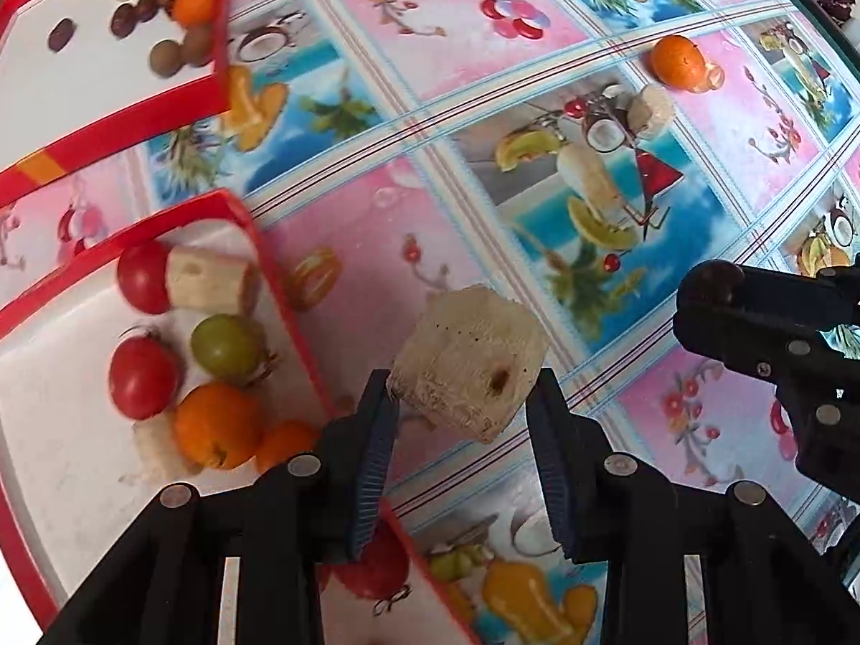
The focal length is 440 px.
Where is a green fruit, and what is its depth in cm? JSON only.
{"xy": [229, 348], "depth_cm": 15.2}
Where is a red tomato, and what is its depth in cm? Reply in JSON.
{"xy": [142, 267], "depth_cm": 14.8}
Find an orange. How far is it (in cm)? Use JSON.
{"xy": [217, 425], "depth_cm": 13.3}
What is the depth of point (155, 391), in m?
0.137
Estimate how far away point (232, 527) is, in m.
0.060
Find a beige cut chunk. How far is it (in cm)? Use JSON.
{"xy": [468, 364], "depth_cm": 10.1}
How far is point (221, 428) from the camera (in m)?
0.133
